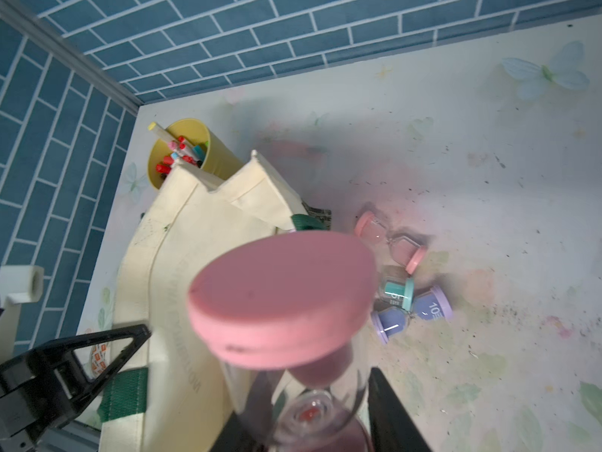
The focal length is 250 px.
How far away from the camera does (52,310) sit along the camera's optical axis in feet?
1.911

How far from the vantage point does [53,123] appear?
1.942ft

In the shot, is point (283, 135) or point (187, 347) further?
point (283, 135)

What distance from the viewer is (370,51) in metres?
0.518

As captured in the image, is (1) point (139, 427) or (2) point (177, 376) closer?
(1) point (139, 427)

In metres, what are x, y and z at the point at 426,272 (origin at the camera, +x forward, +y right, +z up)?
(0.368, 0.187, -0.064)

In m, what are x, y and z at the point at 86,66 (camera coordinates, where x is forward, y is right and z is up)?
(0.630, -0.511, 0.355)

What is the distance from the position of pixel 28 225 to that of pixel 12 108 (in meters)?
0.218

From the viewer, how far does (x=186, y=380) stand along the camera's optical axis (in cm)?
29.7

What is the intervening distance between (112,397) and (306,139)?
1.475 feet

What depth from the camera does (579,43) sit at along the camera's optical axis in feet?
1.255

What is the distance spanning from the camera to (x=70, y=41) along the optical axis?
58.9 centimetres

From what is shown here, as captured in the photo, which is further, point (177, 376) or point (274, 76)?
point (274, 76)

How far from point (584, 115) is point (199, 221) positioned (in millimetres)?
561

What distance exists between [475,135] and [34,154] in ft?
2.827

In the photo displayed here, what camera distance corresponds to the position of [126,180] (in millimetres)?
671

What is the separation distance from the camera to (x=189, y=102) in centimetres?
66.6
